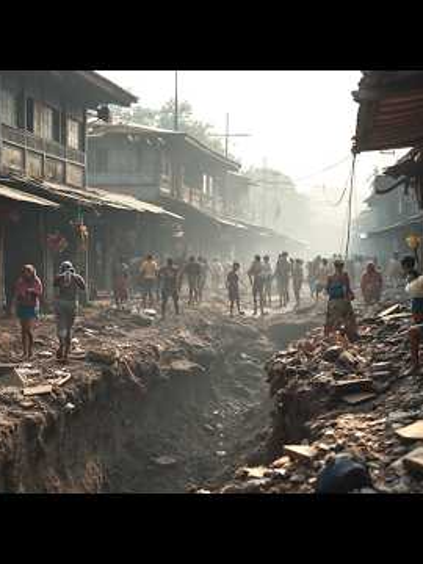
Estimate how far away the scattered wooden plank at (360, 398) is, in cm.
857.0
